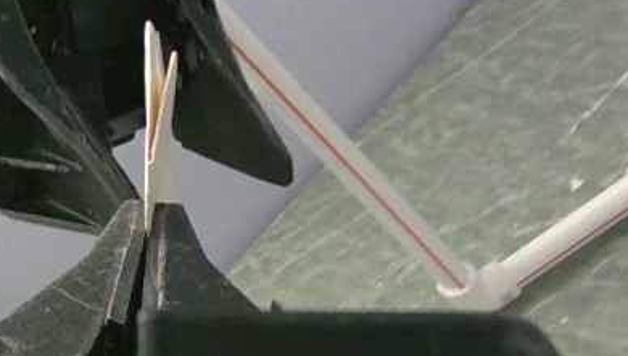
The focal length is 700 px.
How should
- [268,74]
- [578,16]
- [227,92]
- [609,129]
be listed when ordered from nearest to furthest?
1. [227,92]
2. [268,74]
3. [609,129]
4. [578,16]

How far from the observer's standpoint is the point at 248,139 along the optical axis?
0.279 metres

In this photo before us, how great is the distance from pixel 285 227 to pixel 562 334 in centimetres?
38.8

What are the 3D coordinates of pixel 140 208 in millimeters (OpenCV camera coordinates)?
(-35, 6, 137)

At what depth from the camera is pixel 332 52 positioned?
0.921 meters

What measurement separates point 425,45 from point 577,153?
34.2cm

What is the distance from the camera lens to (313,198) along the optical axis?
35.39 inches

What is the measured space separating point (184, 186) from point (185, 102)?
594 mm

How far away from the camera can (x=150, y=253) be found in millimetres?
110

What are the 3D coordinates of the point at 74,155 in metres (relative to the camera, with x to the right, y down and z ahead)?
(-0.082, -0.007, 0.230)

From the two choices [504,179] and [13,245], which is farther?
[13,245]

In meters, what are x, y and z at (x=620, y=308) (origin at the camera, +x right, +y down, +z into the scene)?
(0.220, 0.094, 0.570)

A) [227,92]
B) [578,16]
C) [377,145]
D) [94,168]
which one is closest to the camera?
[94,168]

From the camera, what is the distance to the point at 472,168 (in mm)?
761

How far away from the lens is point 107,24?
0.906ft

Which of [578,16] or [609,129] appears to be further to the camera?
[578,16]

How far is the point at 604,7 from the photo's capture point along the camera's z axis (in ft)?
2.630

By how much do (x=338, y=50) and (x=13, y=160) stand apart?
0.710 m

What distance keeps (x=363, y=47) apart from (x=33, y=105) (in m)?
0.747

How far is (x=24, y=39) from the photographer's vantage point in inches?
8.93

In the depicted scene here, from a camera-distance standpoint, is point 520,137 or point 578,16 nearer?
point 520,137

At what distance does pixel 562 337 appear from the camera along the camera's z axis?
580 mm

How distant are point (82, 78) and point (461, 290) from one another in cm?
40.9
